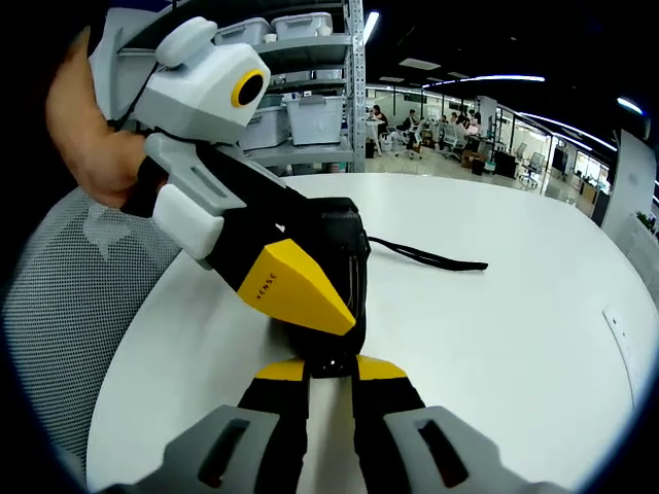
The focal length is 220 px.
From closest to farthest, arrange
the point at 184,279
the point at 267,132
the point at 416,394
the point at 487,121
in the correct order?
the point at 416,394 < the point at 184,279 < the point at 267,132 < the point at 487,121

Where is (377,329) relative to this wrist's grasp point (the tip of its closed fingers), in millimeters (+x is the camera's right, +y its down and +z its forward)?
(28, -6, 25)

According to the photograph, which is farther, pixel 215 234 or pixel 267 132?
pixel 267 132

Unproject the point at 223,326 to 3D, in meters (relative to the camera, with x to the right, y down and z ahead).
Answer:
(-0.089, 0.059, 0.153)

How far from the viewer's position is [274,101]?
1027 millimetres

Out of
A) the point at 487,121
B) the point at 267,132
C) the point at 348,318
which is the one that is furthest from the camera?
the point at 487,121

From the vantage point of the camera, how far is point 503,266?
0.649 feet

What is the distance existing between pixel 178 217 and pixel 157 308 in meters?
0.171

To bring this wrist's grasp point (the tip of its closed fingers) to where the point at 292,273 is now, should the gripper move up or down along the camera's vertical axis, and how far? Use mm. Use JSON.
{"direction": "up", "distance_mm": 55}

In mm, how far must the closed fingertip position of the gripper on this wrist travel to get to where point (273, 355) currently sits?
48

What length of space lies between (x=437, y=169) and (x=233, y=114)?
158.26 inches

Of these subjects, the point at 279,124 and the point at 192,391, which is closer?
the point at 192,391

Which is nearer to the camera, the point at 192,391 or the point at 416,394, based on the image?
the point at 416,394

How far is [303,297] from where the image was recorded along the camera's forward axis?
3.22 inches

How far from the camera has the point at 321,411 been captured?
10.4cm

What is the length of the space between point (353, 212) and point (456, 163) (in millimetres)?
4989

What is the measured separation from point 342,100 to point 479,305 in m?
1.074

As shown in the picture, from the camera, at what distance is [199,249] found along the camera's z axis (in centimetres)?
7.1

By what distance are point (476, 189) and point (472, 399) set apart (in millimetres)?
460

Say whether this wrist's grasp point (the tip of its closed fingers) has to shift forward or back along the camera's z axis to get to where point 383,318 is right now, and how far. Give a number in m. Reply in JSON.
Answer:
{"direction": "forward", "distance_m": 0.033}

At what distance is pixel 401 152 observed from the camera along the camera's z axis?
12.905 feet

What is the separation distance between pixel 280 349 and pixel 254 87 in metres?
0.174

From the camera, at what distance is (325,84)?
1.615 meters

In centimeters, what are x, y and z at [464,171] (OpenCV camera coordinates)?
(253.0, -160.3, 344.4)

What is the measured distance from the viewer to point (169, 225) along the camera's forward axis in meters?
0.066

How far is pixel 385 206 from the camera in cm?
31.9

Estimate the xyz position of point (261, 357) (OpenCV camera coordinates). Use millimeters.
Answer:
(-51, 72, 133)
